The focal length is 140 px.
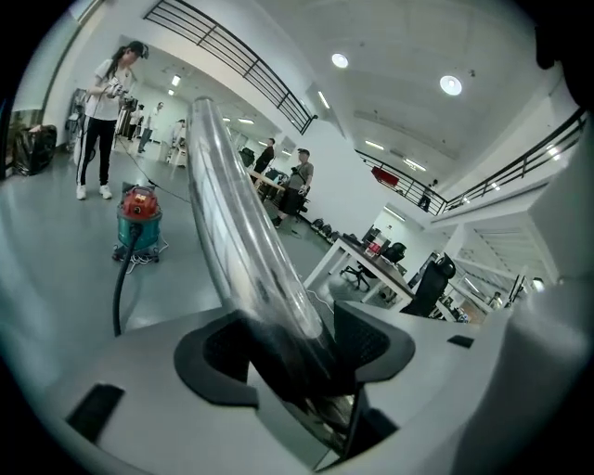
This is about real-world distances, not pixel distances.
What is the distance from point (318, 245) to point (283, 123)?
14.025 feet

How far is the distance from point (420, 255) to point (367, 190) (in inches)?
161.71

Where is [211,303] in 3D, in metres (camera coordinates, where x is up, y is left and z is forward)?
(-0.483, 0.590, 0.813)

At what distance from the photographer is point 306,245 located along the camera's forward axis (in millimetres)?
2824

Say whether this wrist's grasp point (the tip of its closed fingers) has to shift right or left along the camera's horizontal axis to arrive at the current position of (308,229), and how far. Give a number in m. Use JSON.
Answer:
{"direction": "right", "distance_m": 0.313}

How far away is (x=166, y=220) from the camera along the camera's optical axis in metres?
1.159

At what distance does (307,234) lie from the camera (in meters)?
3.590

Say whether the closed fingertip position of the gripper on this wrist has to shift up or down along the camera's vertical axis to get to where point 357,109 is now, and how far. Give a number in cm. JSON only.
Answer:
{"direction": "up", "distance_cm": 583.3}

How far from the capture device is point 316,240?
11.455ft

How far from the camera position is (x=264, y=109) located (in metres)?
3.379

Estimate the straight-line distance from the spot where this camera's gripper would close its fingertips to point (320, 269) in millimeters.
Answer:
1173

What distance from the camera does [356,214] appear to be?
403.4 cm

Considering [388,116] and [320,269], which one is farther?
[388,116]

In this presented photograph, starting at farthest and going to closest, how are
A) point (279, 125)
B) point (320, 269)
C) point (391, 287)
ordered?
1. point (279, 125)
2. point (320, 269)
3. point (391, 287)

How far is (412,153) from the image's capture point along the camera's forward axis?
517.3 centimetres

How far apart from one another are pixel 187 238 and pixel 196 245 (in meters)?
0.115

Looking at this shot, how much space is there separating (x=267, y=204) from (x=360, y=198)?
277.5 centimetres

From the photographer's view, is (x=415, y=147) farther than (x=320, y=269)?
Yes

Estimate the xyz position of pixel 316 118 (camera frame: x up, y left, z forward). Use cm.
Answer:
(464.0, -77.9, 468.4)

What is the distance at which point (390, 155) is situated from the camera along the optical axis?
6463 millimetres

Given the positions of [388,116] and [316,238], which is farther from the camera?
[388,116]

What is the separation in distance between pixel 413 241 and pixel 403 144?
4633 millimetres

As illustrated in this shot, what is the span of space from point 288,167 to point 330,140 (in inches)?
72.77

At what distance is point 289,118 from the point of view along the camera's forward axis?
4.123 meters

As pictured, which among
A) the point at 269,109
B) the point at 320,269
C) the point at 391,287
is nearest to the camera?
the point at 391,287

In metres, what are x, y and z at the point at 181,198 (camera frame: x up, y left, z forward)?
(0.497, 1.669, 1.653)

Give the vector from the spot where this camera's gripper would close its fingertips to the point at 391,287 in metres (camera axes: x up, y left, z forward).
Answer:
(-0.364, -0.718, 0.824)
